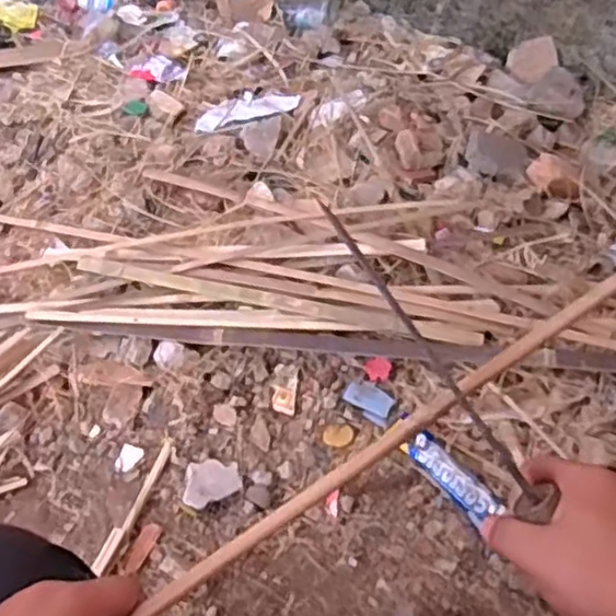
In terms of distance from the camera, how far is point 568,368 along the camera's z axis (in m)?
0.95

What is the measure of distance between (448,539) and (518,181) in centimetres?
55.5

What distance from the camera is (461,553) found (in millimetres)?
881

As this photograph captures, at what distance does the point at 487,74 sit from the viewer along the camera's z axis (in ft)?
4.45

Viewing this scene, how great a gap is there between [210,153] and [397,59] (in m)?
0.42

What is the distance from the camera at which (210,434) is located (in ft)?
3.15

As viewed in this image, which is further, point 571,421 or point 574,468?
point 571,421

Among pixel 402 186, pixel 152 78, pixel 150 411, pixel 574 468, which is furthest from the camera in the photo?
pixel 152 78

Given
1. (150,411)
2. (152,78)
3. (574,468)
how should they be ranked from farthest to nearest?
(152,78) → (150,411) → (574,468)

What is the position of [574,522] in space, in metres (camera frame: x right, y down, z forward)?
(0.145, 0.116, 0.427)

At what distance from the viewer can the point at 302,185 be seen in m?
1.17

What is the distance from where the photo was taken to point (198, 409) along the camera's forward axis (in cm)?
97.6

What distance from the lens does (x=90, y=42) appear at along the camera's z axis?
1.42 m

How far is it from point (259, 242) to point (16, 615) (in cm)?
74.3

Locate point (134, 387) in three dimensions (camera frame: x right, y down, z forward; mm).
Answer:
(-231, 105, 985)

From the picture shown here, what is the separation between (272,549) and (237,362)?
0.24 metres

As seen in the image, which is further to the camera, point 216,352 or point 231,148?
point 231,148

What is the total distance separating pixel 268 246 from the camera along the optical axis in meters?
1.07

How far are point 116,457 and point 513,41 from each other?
1012 millimetres

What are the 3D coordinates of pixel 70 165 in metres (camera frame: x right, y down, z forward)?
(-0.407, -0.244, 1.238)

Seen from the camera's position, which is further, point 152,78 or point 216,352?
point 152,78

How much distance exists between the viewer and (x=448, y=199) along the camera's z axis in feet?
3.72

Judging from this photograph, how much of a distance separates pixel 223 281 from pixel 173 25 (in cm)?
71.3
